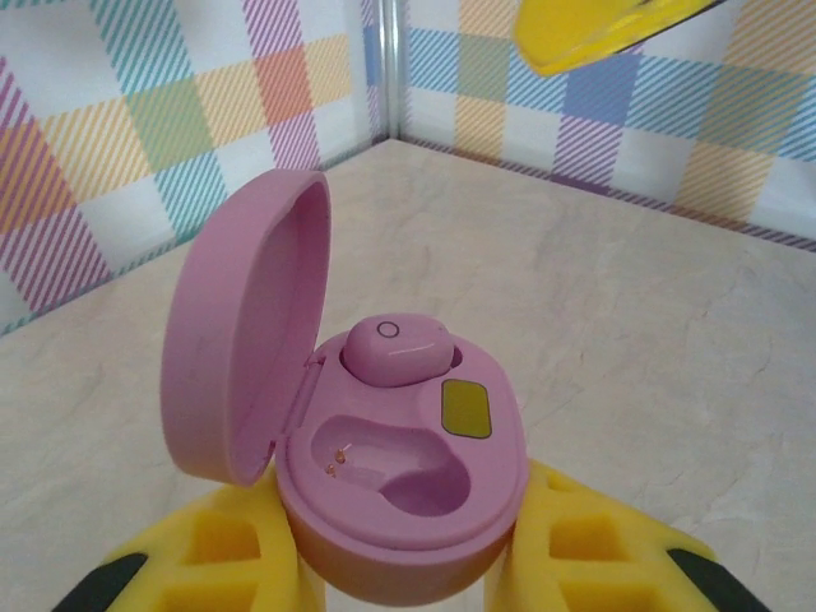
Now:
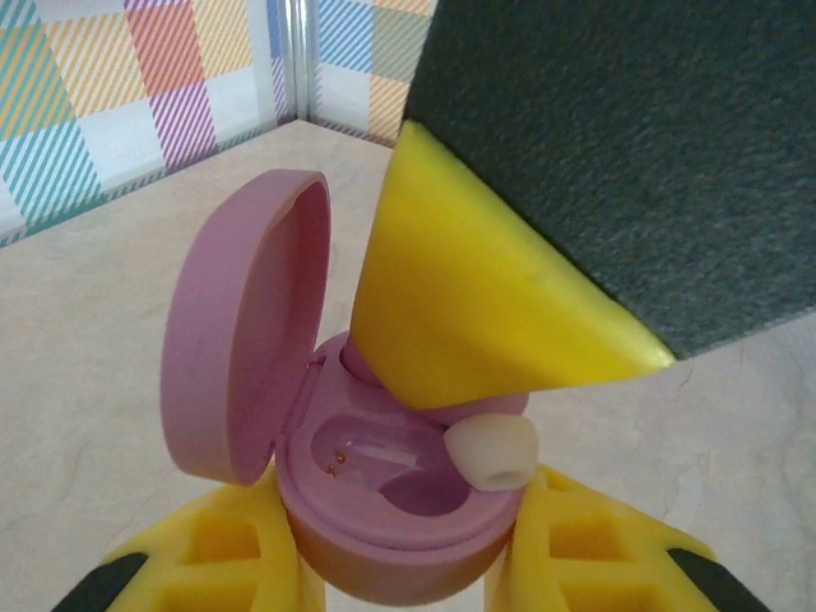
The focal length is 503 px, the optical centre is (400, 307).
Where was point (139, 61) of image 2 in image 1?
[262, 98]
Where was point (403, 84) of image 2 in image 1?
[486, 102]
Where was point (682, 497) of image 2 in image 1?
[751, 470]
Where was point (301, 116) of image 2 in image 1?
[393, 135]
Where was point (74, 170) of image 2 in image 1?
[211, 192]
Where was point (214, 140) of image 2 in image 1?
[319, 161]
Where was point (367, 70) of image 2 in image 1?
[453, 91]
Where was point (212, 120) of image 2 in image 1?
[317, 143]
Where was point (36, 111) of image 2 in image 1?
[186, 145]
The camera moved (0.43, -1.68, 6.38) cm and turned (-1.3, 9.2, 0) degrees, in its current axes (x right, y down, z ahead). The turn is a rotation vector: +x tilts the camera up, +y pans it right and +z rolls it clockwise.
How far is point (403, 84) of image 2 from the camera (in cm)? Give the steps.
In image 1: (486, 102)
Lens distortion: small
Corrected for the turn = (486, 102) rotated by (1.3, -9.2, 0) degrees = (405, 92)
Disparity in y = 92 - 84 = 8 px, too small to triangulate
Depth: about 70.8 cm
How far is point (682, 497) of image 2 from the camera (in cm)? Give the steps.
In image 1: (751, 470)
Lens distortion: small
Corrected for the turn = (751, 470) rotated by (1.3, -9.2, 0) degrees = (640, 444)
Disparity in y = 444 - 497 = -53 px
Pixels from centre = 444 - 307 = 137 px
Depth = (focal length * move down - pixels from centre * move ahead) / disparity = (503 * (-1.68) - 137 * 6.38) / (-53) = (-845.04 - 874.06) / (-53) = -1719.1 / (-53) = 32.4 cm
